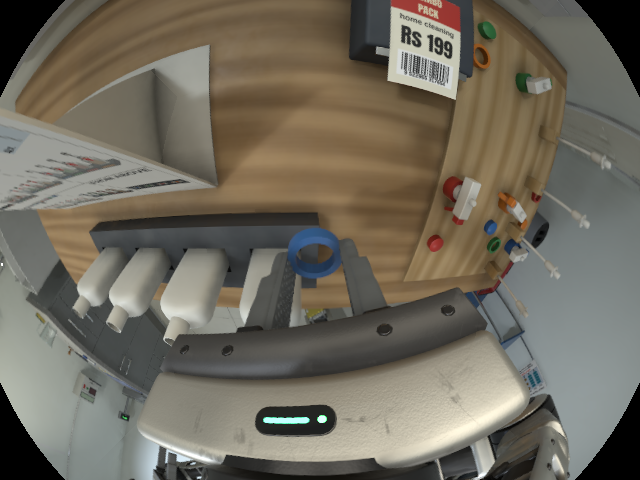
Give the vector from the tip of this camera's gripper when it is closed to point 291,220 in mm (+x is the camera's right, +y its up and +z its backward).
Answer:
(-35, 38, -124)

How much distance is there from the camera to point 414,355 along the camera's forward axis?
45 mm

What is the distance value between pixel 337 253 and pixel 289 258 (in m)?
0.033

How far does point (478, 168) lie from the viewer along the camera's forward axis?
0.255 metres

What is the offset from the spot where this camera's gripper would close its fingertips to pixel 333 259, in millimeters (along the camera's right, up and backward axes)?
(12, -1, 3)

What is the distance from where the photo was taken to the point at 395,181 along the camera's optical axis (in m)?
0.277

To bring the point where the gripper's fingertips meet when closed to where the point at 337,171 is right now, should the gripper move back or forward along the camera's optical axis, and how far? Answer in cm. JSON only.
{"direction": "forward", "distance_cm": 11.2}

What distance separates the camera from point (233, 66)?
0.172 metres

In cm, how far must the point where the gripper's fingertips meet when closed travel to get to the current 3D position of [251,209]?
17.4

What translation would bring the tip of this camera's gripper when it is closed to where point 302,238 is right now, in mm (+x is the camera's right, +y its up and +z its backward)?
(-8, 14, 18)

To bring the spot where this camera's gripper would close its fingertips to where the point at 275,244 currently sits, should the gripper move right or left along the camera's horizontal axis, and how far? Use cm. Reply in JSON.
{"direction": "left", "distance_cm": 5.7}

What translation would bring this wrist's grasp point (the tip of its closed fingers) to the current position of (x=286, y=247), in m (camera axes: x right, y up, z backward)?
(-0.043, 0.002, -0.133)

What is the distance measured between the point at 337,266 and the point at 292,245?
3.6 centimetres

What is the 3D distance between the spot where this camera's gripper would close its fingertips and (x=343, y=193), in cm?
15.6

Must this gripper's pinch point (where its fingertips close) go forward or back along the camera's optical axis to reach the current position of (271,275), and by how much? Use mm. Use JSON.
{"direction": "back", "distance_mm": 31}

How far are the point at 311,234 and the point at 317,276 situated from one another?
0.036 meters

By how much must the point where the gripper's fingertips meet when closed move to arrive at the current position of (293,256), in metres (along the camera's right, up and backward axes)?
(-0.015, 0.002, 0.011)

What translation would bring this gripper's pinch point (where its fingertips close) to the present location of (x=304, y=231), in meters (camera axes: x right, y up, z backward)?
(-0.008, 0.018, 0.013)

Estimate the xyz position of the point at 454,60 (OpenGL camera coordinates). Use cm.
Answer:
(12.9, 17.3, -12.0)

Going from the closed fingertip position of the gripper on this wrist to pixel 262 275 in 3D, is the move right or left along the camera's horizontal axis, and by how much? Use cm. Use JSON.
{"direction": "left", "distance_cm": 6.6}
